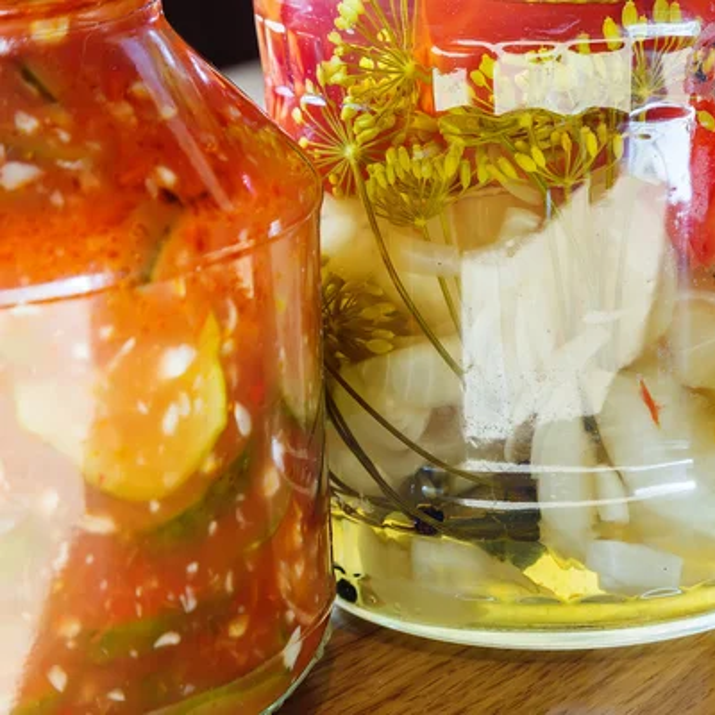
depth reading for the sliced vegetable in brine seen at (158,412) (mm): 342
